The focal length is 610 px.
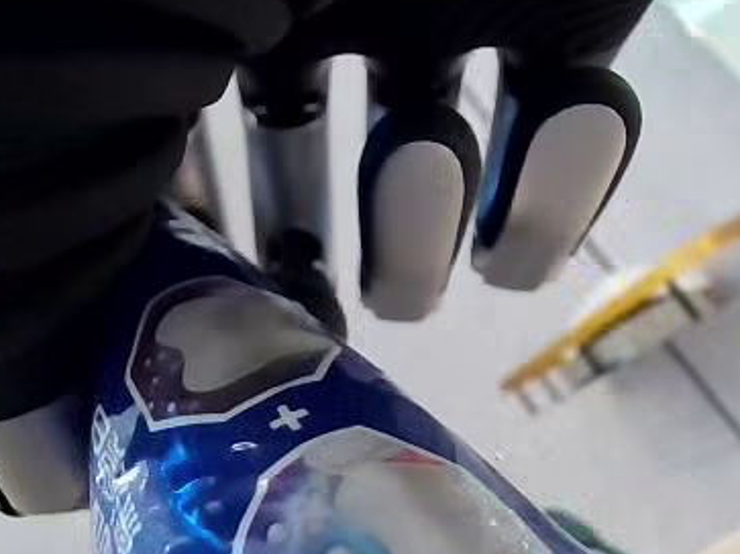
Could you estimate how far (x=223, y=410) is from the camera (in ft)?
0.212

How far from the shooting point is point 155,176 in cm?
7.3

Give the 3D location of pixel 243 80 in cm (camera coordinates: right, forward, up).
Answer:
(-2.0, 9.8, 3.0)

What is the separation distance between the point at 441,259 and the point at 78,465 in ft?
0.224

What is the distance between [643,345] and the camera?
1.654 ft

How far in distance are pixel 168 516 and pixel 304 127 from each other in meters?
0.069

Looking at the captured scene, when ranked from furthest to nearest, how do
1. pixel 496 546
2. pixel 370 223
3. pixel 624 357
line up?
1. pixel 624 357
2. pixel 370 223
3. pixel 496 546

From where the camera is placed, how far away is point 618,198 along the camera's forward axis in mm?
608

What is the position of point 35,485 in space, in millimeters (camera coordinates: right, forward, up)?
(-52, 93, -33)

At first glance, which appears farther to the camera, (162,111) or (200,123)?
(200,123)

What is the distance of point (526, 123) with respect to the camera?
9.4cm

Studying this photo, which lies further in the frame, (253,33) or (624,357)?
(624,357)

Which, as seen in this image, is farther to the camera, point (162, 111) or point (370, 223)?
point (370, 223)

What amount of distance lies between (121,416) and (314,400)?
0.025 meters

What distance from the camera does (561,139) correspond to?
0.094 m

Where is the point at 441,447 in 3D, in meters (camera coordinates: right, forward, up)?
(0.007, 0.059, -0.017)

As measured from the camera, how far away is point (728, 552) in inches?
10.49

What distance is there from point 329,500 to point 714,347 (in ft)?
2.006

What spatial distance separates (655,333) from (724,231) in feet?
0.296

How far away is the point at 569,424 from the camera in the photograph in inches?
30.54

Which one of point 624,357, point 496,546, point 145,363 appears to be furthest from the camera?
point 624,357

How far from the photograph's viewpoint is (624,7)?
0.079 metres
